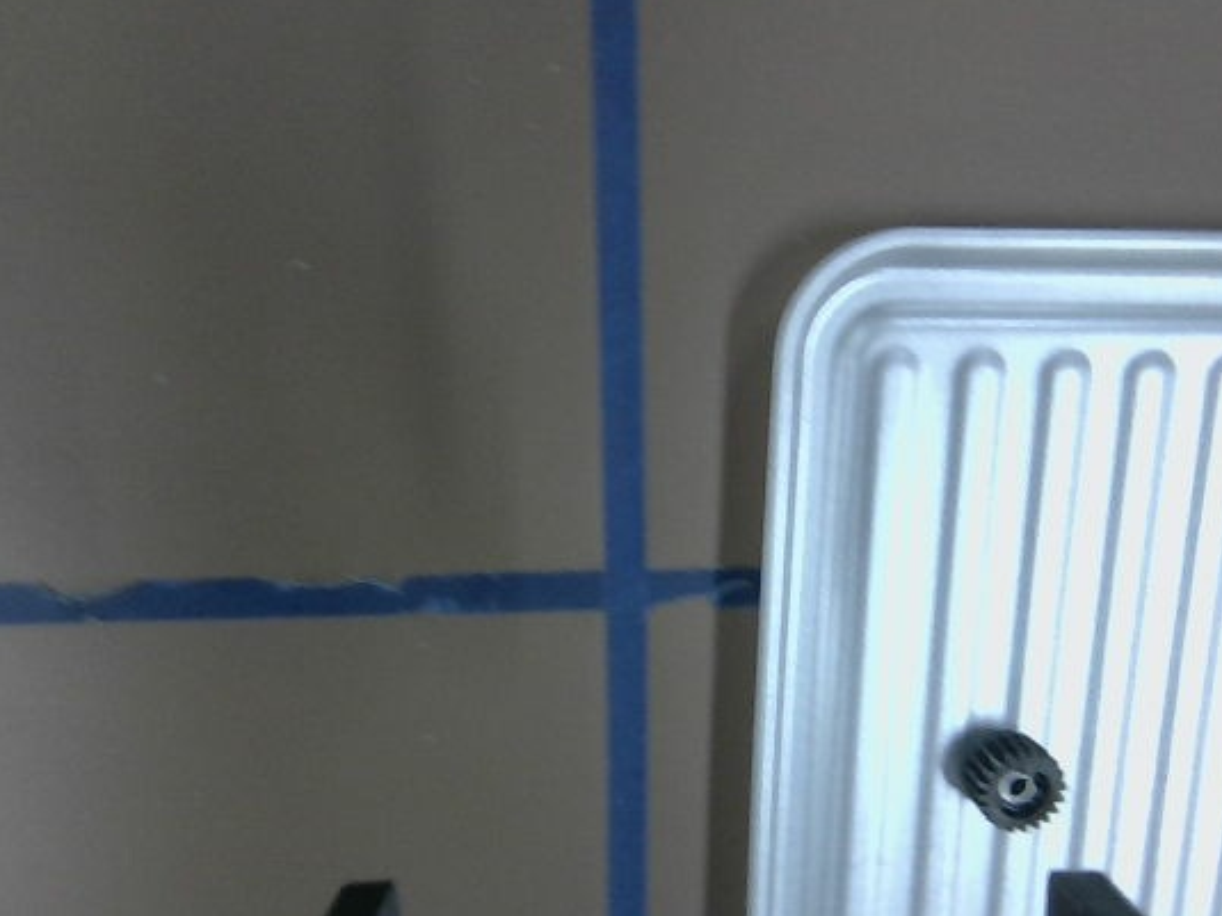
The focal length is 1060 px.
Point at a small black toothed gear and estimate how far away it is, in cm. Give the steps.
Pixel: (1006, 775)
Opposite edges: (978, 805), (1037, 746)
Size in the image = √((1037 − 978)² + (805 − 746)²) = 83 px
Actual size ≈ 2.0 cm
Distance from the camera = focal length × actual size / size in the image = 1060 × 2.0 / 83 = 25.5 cm
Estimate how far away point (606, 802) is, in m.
0.259
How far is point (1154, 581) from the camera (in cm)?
25.5
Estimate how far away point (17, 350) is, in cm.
23.0
